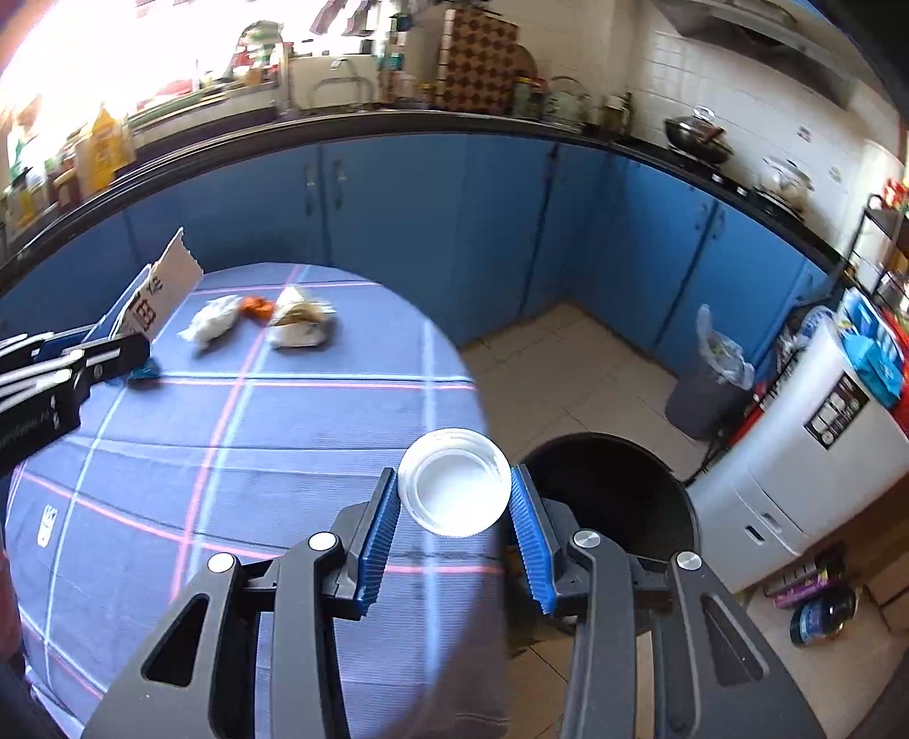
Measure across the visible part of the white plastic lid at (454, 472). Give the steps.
Physical span ≈ 4.3 cm
Endpoints: (454, 428), (454, 538)
Apparent span = 538 − 428 = 110 px
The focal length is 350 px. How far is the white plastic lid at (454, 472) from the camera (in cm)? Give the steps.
Depth = focal length × physical span / apparent span = 350 × 4.3 / 110 = 13.7 cm
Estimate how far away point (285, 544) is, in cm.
18.6
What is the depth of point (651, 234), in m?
1.059
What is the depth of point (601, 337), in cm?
140.0
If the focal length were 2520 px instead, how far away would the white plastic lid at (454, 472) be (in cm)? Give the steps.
Depth = focal length × physical span / apparent span = 2520 × 4.3 / 110 = 98.5 cm
